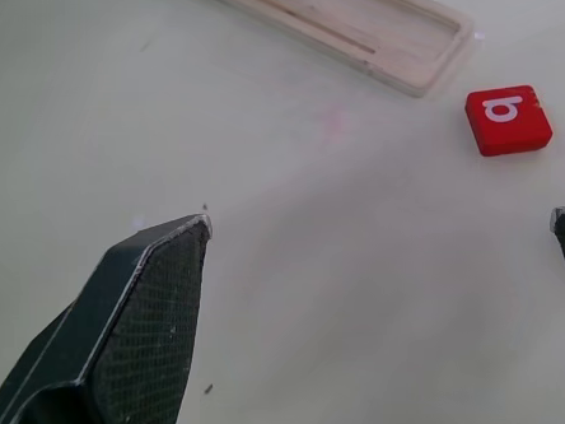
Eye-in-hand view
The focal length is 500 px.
Depth of the red letter block @ column 508, row 119 from the viewer (m)? Round it. Answer: 0.22 m.
Before the grasp: does the red letter block @ column 508, row 119 fit within a 0.017 m grip aperture? Answer yes or no. Answer: No.
Depth reading at the wooden tray (m)? Round it. Answer: 0.26 m.
Compute the norm of the vector from the wooden tray @ column 381, row 27 to the red letter block @ column 508, row 119. In m, please. Round it. Answer: 0.09 m.
